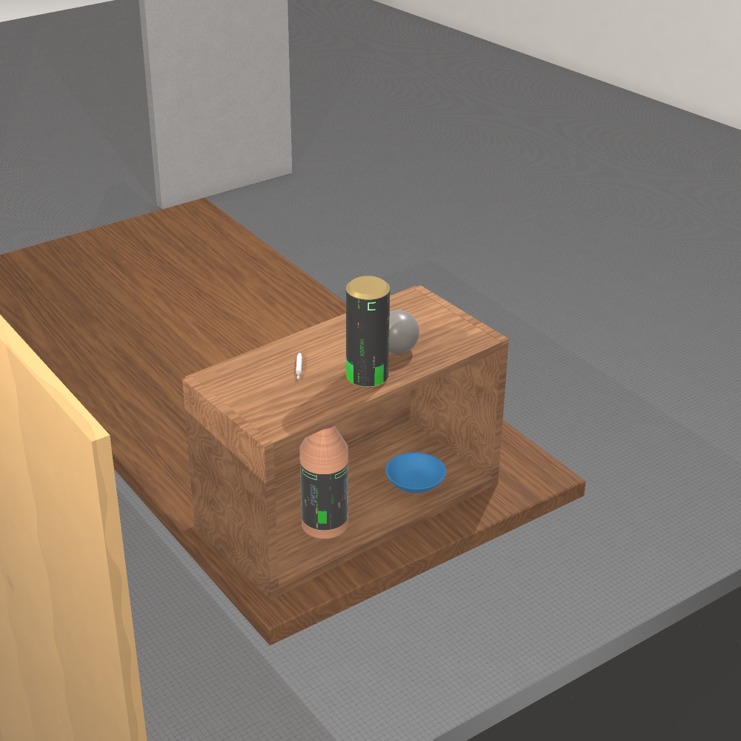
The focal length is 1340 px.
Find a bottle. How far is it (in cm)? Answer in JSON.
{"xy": [324, 484], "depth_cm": 172.4}
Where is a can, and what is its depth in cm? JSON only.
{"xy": [367, 331], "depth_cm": 161.6}
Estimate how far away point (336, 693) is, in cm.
264.4
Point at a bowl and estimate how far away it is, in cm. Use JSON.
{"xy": [416, 472], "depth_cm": 188.9}
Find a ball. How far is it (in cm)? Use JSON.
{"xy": [402, 332], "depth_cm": 169.6}
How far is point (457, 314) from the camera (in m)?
1.82
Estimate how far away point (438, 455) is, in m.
1.93
